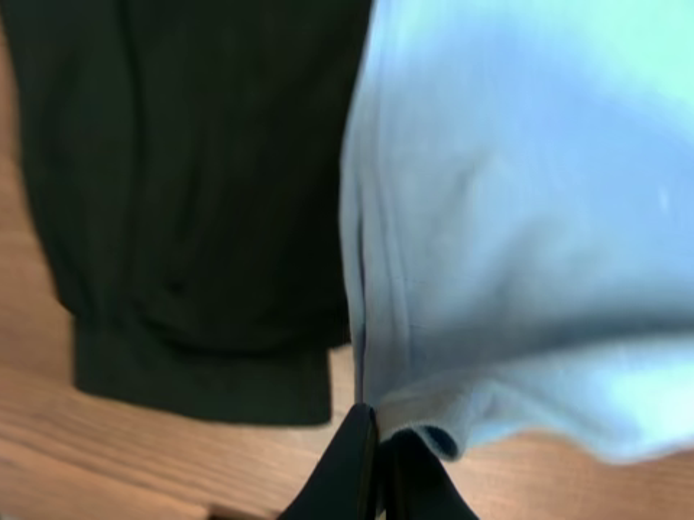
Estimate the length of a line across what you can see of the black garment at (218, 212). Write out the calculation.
Real size ≈ 21.9 cm
Edge pixels: (32, 212), (336, 212)
Apparent size = 336 - 32 = 304 px
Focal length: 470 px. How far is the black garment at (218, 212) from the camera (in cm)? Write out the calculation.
Distance = focal length · real size / apparent size = 470 · 21.9 / 304 = 33.9 cm
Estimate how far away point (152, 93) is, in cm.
31.9
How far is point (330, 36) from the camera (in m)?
0.290
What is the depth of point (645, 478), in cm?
36.4
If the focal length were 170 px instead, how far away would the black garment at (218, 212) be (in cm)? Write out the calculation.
Distance = focal length · real size / apparent size = 170 · 21.9 / 304 = 12.2 cm
